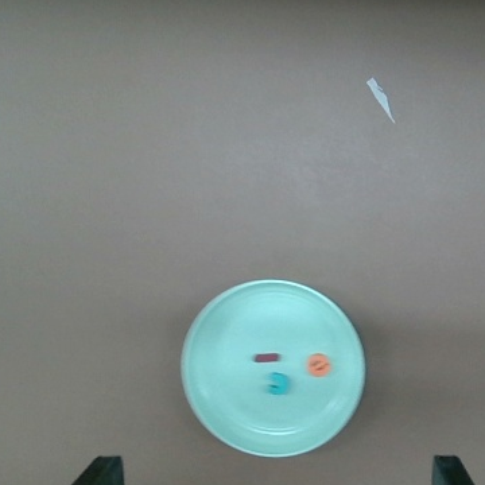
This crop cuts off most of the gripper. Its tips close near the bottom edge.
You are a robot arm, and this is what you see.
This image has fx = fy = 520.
- How far in front of the end effector tip, along its axis, is the pale mint-green plate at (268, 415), in mm? No need to be exact. Number only.
= 416
- How far does the pale mint-green plate sit to either side of the jaws, in mm? No need to be exact. Number only. Count right as positive.
= -40
